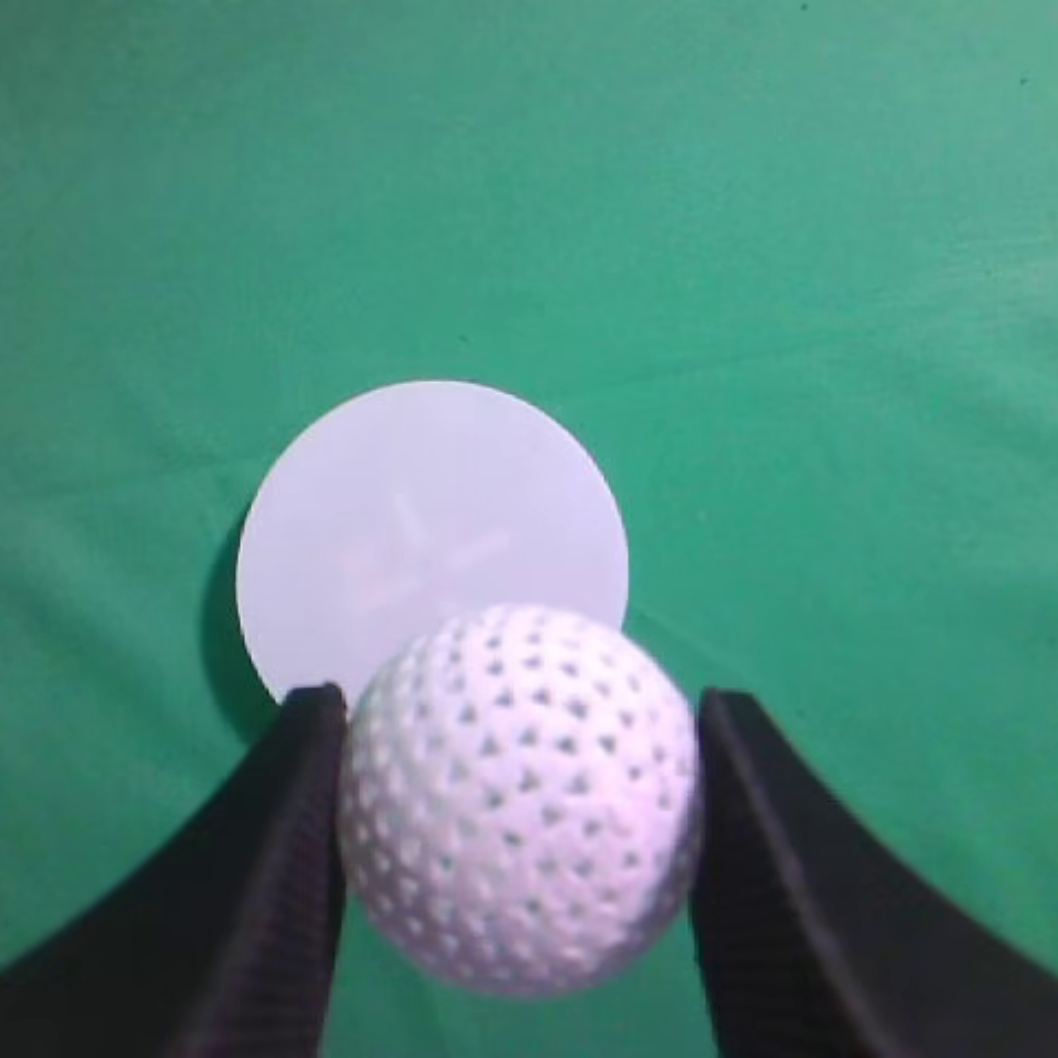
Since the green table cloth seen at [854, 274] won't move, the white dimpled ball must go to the right in the image to meet it.
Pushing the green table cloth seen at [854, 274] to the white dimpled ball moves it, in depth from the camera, closer
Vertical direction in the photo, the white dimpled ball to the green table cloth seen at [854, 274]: up.
